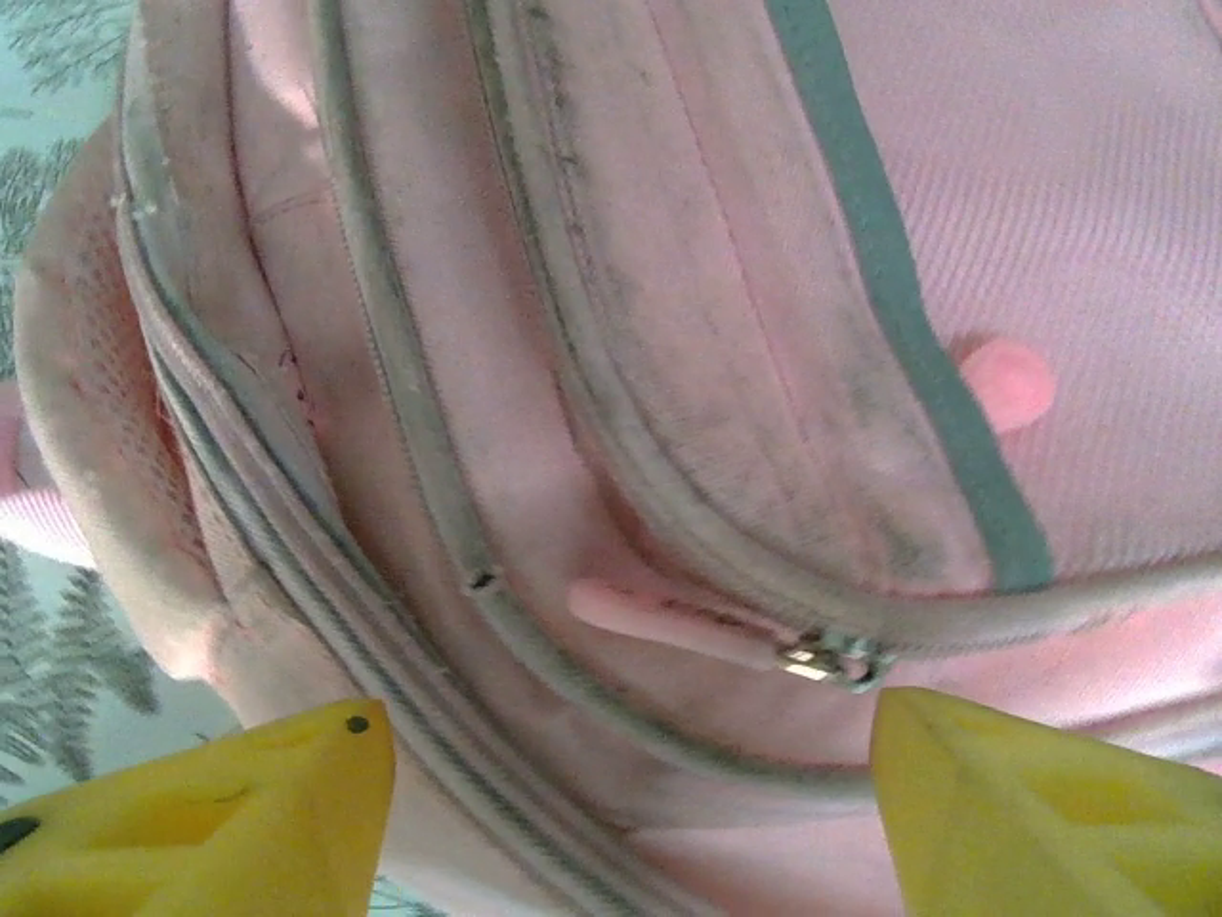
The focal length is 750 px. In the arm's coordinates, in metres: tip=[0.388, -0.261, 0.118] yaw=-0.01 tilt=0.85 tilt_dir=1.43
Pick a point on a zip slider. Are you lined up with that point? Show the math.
Zip slider: at (854, 663)
Going straight down, the gripper lands at: (607, 738)
Gap right in the picture ≈ 0.033 m
Gap up in the picture ≈ 0.009 m
Picture right, in the arm's axes = (cos(yaw), sin(yaw)) = (cos(-0.01), sin(-0.01)) = (1.000, -0.010)
Picture up, in the arm's axes = (-sin(yaw), cos(yaw)) = (0.010, 1.000)
Move = gap right × picture right + gap up × picture up = 0.033 × (1.000, -0.010) + 0.009 × (0.010, 1.000) = (0.033, 0.009) m
Target = tip + move = (0.388, -0.261) + (0.033, 0.009) = (0.421, -0.252) m
Length of the move = √(0.033² + 0.009²) = 0.034 m
Lined up (within 0.02 m)? 0.034 ≥ 0.02, so no
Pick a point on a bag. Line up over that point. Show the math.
Bag: at (604, 386)
Going straight down, the gripper lands at: (607, 738)
Gap right in the picture ≈ -0.003 m
Gap up in the picture ≈ 0.047 m
Picture right, in the arm's axes = (cos(yaw), sin(yaw)) = (cos(-0.01), sin(-0.01)) = (1.000, -0.010)
Picture up, in the arm's axes = (-sin(yaw), cos(yaw)) = (0.010, 1.000)
Move = gap right × picture right + gap up × picture up = -0.003 × (1.000, -0.010) + 0.047 × (0.010, 1.000) = (-0.003, 0.047) m
Target = tip + move = (0.388, -0.261) + (-0.003, 0.047) = (0.385, -0.214) m
Length of the move = √((-0.003)² + 0.047²) = 0.047 m
Lined up to begin with (within 0.02 m)? 0.047 ≥ 0.02, so no
